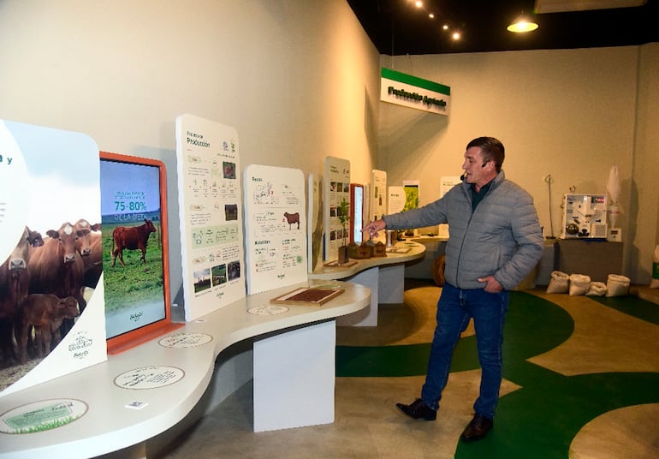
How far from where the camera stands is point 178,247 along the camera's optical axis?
2.52 metres

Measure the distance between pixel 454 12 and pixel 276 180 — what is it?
5152 mm

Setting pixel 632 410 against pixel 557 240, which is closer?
pixel 632 410

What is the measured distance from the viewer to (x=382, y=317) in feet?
17.3

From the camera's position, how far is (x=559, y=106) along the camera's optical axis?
765 cm

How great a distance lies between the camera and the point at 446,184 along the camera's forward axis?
766cm

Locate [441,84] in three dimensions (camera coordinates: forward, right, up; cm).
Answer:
(768, 180, 233)

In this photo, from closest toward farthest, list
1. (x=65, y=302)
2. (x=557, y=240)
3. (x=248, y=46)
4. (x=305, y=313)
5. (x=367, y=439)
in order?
1. (x=65, y=302)
2. (x=305, y=313)
3. (x=367, y=439)
4. (x=248, y=46)
5. (x=557, y=240)

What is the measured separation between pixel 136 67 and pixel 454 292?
202 cm

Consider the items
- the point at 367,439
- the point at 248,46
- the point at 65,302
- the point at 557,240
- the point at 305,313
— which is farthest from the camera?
the point at 557,240

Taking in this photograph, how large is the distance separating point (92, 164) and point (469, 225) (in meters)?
1.94

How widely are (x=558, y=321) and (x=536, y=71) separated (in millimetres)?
4405

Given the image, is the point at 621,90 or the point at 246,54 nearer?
the point at 246,54

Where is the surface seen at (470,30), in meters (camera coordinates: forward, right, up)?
(7.13, 2.10, 2.97)

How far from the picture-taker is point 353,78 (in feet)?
19.3

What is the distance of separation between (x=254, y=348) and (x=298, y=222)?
773mm

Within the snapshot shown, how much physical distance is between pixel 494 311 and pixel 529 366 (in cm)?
155

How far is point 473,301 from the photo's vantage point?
2674mm

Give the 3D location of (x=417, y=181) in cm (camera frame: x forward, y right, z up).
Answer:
(745, 137, 74)

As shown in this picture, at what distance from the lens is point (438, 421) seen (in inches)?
114

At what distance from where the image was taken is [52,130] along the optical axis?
1306 millimetres

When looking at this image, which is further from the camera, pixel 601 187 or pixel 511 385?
pixel 601 187

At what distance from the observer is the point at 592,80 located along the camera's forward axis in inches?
297
